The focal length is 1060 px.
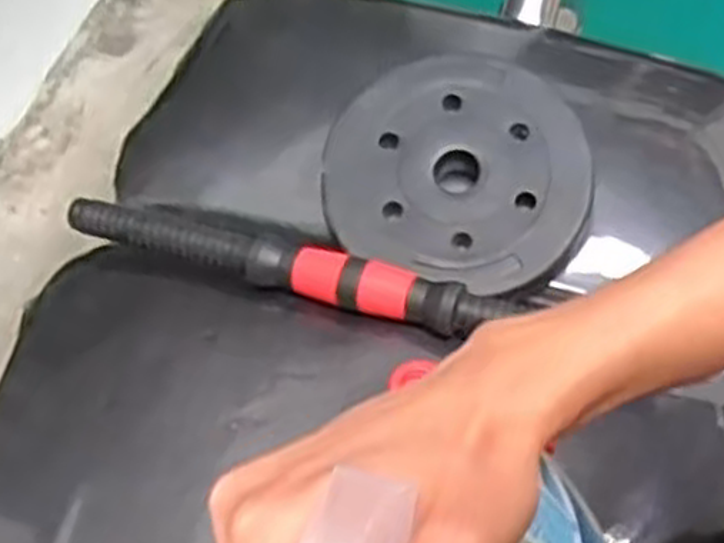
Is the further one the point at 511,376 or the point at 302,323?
the point at 302,323

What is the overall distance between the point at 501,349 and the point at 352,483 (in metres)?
0.067

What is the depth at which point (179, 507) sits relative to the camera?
602mm

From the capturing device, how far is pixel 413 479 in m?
0.255

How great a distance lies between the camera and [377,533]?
25.3cm

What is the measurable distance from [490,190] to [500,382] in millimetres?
399

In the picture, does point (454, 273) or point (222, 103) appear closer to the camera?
point (454, 273)

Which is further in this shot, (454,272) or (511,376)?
(454,272)

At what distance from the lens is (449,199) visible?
26.65 inches

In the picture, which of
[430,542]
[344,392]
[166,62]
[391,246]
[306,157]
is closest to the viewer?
[430,542]

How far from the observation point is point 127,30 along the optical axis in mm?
1591

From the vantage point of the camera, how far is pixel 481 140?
686mm

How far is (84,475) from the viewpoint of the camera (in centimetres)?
61.8

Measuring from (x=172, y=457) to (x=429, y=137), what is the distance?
0.256 meters

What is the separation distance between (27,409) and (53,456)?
4.0 centimetres

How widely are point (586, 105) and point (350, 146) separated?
0.768 ft

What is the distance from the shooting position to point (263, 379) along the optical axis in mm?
621

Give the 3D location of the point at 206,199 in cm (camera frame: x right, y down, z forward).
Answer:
(-10.8, -5.0, 75.7)

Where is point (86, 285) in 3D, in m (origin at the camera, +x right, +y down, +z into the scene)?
(-0.176, 0.009, 0.703)

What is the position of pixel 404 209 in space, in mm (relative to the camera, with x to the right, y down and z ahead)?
(28, -40, 678)

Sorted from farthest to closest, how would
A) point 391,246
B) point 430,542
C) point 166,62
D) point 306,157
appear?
1. point 166,62
2. point 306,157
3. point 391,246
4. point 430,542

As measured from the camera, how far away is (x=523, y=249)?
659 millimetres

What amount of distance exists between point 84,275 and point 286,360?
0.168 meters
